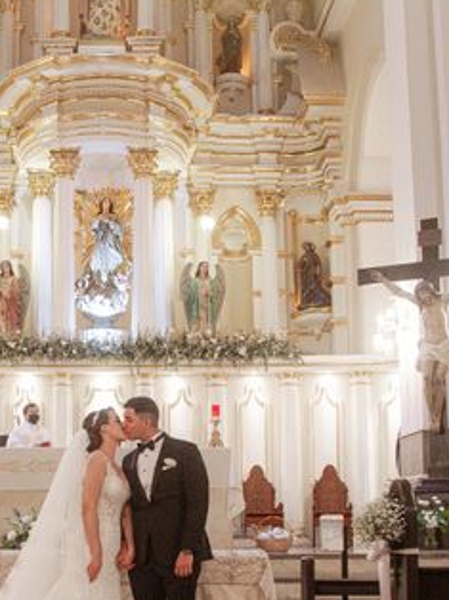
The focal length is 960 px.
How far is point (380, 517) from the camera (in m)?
4.352
